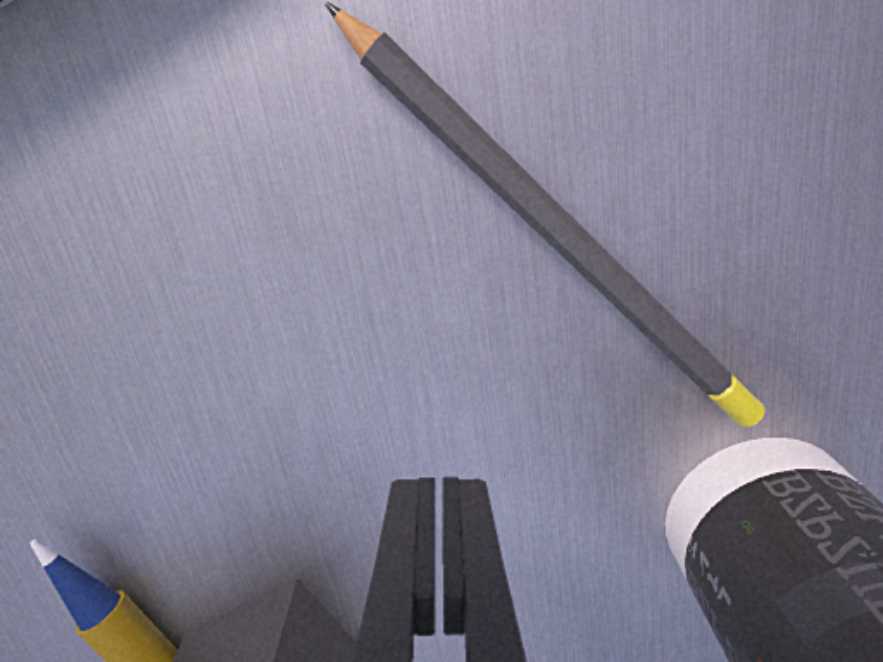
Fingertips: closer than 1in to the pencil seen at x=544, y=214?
no
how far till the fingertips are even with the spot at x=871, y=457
2.8in
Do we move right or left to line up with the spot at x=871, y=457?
right
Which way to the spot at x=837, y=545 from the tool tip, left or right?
right
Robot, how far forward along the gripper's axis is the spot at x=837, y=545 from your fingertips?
1.2in
